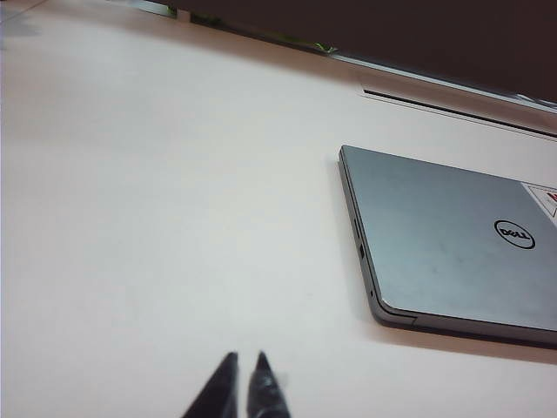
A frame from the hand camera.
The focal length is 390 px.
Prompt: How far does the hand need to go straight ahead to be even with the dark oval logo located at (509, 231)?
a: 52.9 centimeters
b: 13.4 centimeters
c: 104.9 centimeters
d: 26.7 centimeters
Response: d

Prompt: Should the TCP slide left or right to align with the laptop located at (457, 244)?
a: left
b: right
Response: b

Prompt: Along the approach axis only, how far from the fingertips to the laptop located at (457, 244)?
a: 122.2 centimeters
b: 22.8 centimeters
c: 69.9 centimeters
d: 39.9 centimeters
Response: b

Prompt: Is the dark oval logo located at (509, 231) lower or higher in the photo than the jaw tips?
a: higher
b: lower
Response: a

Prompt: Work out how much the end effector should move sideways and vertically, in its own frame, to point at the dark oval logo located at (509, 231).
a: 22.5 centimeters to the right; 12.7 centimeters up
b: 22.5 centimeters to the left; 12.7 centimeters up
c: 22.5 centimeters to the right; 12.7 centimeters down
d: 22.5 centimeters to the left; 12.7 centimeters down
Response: c

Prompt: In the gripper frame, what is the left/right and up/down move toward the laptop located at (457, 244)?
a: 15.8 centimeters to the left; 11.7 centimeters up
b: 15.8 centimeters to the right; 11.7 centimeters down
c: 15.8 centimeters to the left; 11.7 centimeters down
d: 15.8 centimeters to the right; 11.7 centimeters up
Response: b

